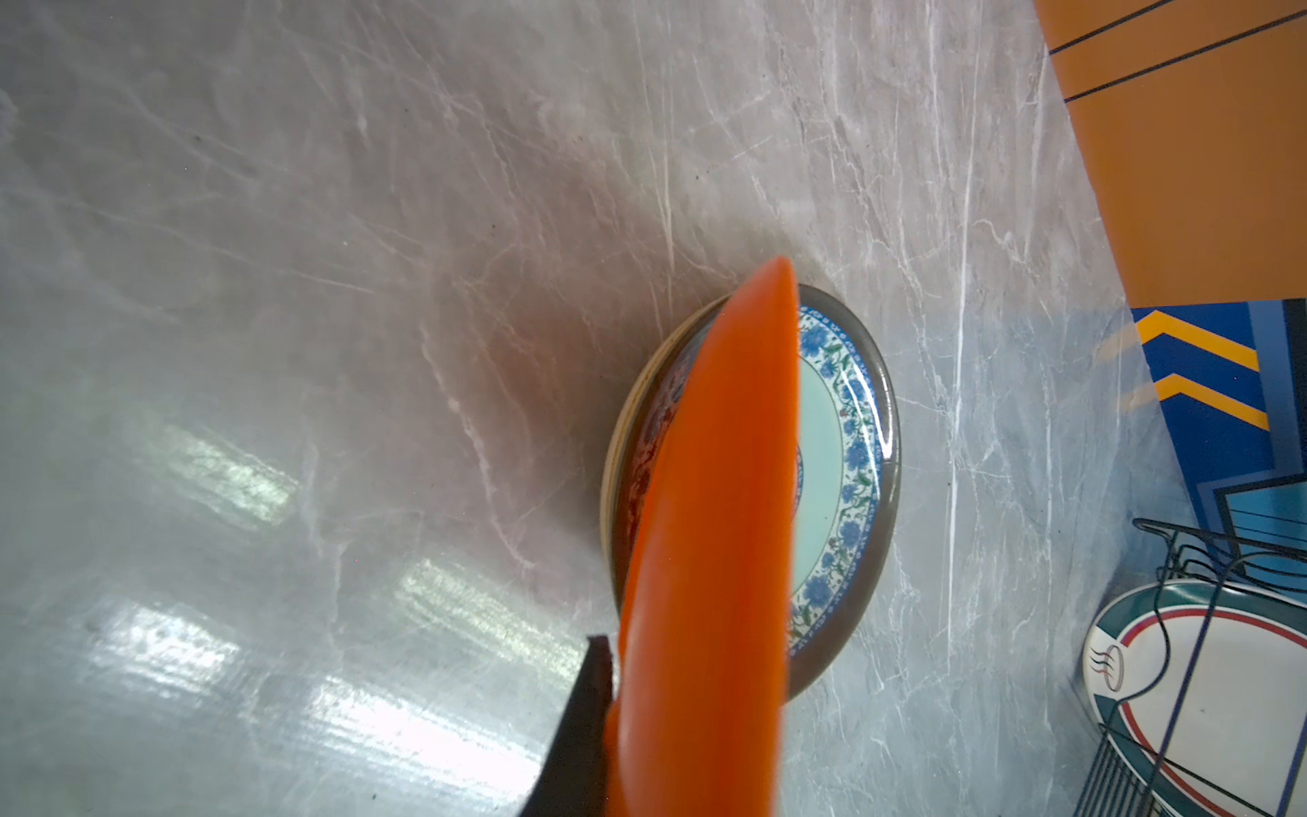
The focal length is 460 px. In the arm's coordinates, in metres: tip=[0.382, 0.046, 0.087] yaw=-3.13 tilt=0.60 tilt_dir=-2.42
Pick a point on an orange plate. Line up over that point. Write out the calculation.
Orange plate: pixel (683, 668)
Going straight down, the gripper lands at: (533, 539)
Gap right in the image: about -0.009 m, after correcting for the viewing angle (in raw pixels, the point is right of the landing spot)
Gap up in the image: about 0.020 m, after correcting for the viewing angle (in raw pixels, the point is below the landing spot)
Image right, in the arm's axes = (cos(yaw), sin(yaw)) = (cos(-3.13), sin(-3.13)) = (-1.000, -0.012)
Image up, in the arm's axes = (-sin(yaw), cos(yaw)) = (0.012, -1.000)
Move = gap right * image right + gap up * image up = -0.009 * (-1.000, -0.012) + 0.020 * (0.012, -1.000) = (0.009, -0.020) m
Goal = tip + move = (0.382, 0.046) + (0.009, -0.020) = (0.391, 0.026) m
Length of the move = sqrt(0.009^2 + (-0.020)^2) = 0.022 m
Lined up already (within 0.02 m)? 0.022 >= 0.02, so no
